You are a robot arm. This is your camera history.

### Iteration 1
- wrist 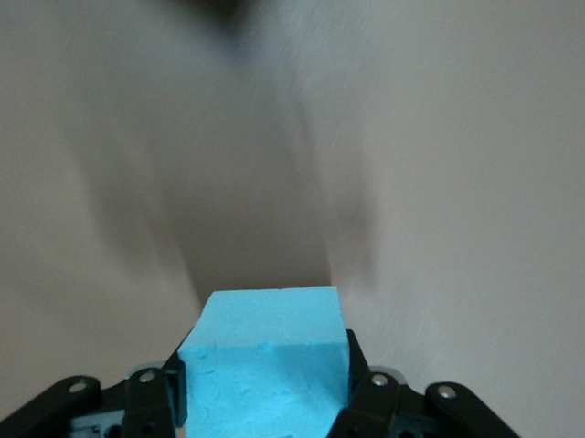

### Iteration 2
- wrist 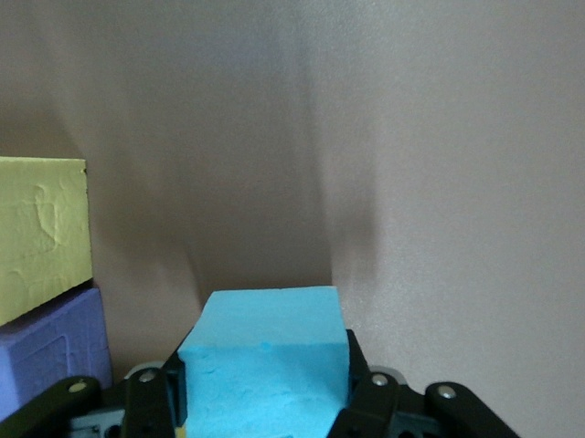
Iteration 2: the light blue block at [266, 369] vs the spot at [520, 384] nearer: the light blue block at [266, 369]
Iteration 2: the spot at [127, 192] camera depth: 18.1 centimeters

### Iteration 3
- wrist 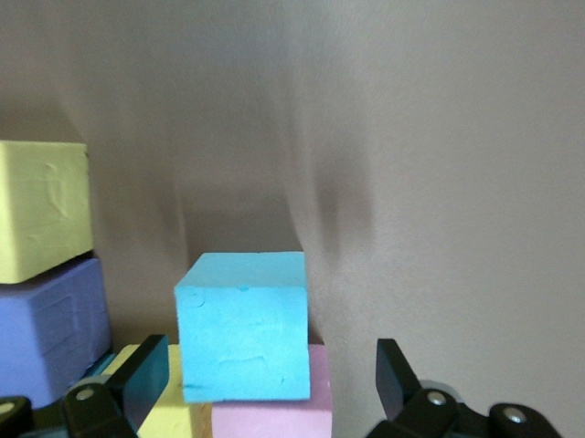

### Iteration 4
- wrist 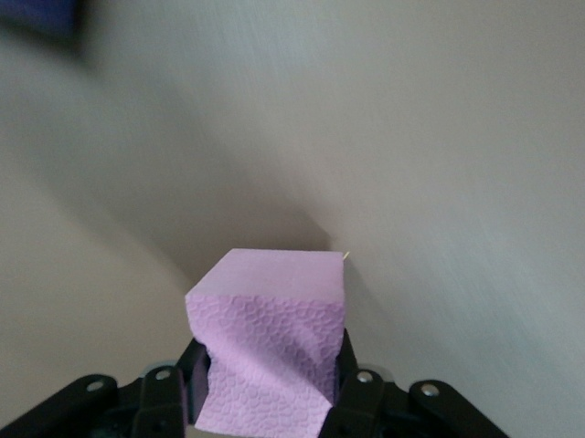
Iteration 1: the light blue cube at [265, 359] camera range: 11.8 centimeters
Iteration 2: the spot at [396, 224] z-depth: 17.6 centimeters
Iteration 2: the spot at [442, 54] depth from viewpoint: 16.2 centimeters
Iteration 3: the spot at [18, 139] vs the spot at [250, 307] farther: the spot at [18, 139]
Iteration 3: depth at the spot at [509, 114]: 19.7 centimeters
